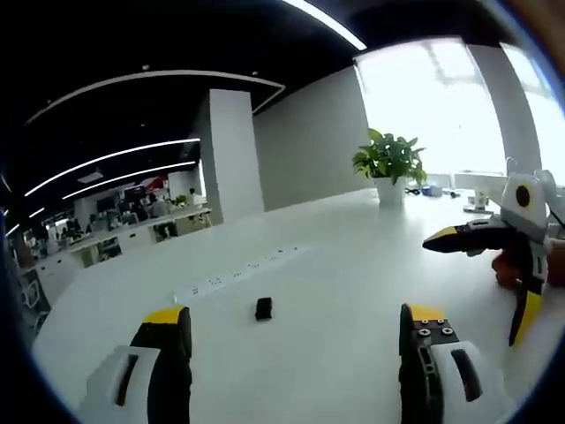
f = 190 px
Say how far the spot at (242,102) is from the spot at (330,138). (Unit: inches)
about 55.5 inches
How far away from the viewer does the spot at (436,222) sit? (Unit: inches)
about 17.1 inches
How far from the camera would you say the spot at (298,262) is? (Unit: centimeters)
about 34.5 centimeters
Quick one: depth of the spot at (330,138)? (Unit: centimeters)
about 240.3 centimeters
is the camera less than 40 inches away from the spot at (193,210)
no
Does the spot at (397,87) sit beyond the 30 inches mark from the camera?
yes
